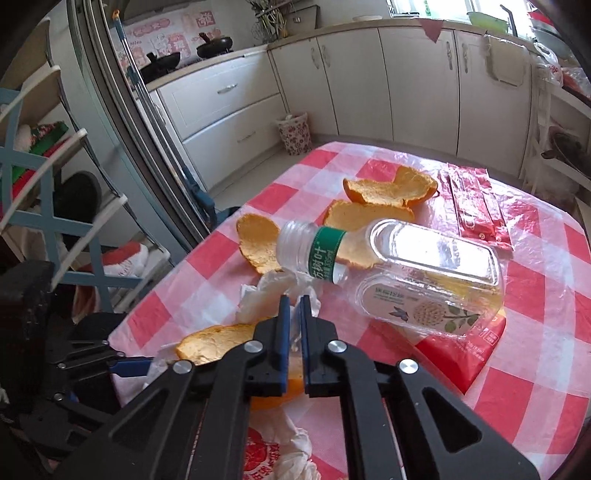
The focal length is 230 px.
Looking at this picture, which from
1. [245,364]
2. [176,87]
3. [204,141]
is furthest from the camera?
[204,141]

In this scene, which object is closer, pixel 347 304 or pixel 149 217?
pixel 347 304

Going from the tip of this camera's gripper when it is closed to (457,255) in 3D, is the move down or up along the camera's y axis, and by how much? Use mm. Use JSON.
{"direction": "up", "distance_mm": 32}

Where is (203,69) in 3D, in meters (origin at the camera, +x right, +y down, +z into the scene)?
(-0.479, -0.948, 0.842)

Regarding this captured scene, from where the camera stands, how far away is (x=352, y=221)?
0.197 m

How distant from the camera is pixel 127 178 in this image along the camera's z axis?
53.2cm

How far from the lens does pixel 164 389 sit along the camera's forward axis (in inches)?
2.11

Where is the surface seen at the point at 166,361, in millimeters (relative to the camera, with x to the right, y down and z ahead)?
(-106, 93, 148)

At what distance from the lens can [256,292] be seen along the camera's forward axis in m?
0.168

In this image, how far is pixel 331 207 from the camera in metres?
0.199

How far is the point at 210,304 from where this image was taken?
213 millimetres

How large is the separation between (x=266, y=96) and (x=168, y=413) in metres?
1.560

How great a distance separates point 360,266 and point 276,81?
5.129ft

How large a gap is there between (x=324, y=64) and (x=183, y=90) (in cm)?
77.5

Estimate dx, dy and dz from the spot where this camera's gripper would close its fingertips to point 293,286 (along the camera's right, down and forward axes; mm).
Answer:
(-2, -10, 30)

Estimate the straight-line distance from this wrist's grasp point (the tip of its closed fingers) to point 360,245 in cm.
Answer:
5.8

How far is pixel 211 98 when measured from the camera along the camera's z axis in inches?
38.02

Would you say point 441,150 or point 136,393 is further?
point 441,150

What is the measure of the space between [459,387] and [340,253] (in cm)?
13.1

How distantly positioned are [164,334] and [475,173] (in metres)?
0.442

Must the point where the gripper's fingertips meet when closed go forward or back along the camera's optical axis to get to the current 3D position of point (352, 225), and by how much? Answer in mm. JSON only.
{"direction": "forward", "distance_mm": 65}

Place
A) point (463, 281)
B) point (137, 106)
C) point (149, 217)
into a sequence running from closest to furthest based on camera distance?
point (463, 281) < point (137, 106) < point (149, 217)

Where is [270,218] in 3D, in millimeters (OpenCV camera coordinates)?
(-29, -38, 281)

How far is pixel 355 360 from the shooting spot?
0.070m

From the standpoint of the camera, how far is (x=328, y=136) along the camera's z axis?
4.432 ft

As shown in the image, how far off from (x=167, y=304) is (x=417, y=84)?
1.230m

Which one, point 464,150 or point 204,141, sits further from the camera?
point 204,141
